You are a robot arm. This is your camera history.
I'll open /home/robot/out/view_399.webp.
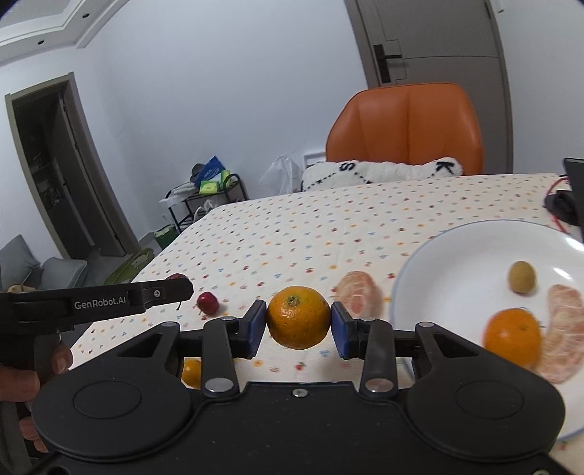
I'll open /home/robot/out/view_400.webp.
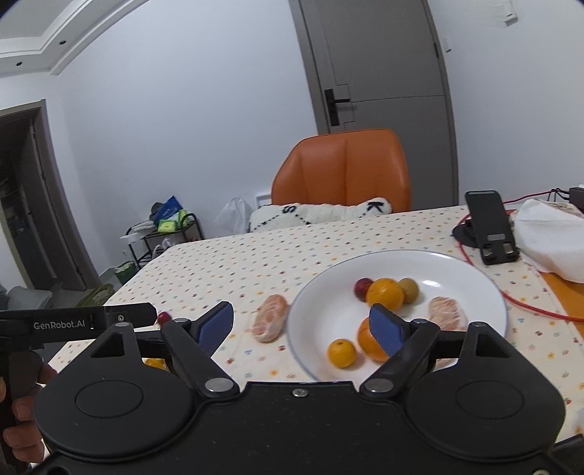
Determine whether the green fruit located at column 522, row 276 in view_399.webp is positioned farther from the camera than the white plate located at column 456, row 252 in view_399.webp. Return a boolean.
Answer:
false
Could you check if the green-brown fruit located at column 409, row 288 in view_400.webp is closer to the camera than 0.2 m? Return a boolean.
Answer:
false
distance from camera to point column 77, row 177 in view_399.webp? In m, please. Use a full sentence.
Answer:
The camera sees point column 77, row 177 in view_399.webp at a depth of 2.082 m.
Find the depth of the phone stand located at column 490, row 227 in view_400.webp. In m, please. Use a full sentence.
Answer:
The scene depth at the phone stand located at column 490, row 227 in view_400.webp is 0.316 m.
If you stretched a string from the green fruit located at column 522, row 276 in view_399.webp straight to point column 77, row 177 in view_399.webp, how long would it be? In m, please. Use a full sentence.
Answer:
The green fruit located at column 522, row 276 in view_399.webp and point column 77, row 177 in view_399.webp are 3.230 m apart.
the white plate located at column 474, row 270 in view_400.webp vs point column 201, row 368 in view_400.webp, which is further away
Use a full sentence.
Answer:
Between the white plate located at column 474, row 270 in view_400.webp and point column 201, row 368 in view_400.webp, the greater distance from the camera belongs to the white plate located at column 474, row 270 in view_400.webp.
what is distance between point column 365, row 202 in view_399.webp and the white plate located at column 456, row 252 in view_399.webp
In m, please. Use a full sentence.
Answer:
The 3D distance between point column 365, row 202 in view_399.webp and the white plate located at column 456, row 252 in view_399.webp comes to 0.207 m.
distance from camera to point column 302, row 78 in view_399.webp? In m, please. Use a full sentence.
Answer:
The estimated depth of point column 302, row 78 in view_399.webp from the camera is 1.421 m.
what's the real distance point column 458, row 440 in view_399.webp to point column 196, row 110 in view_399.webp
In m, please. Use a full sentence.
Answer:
The estimated distance from point column 196, row 110 in view_399.webp to point column 458, row 440 in view_399.webp is 2.088 m.
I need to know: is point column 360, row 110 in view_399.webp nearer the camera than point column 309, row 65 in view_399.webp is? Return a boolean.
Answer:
true
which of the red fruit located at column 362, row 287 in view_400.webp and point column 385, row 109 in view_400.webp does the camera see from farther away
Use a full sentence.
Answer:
Measured from the camera, the farther of the red fruit located at column 362, row 287 in view_400.webp and point column 385, row 109 in view_400.webp is point column 385, row 109 in view_400.webp.
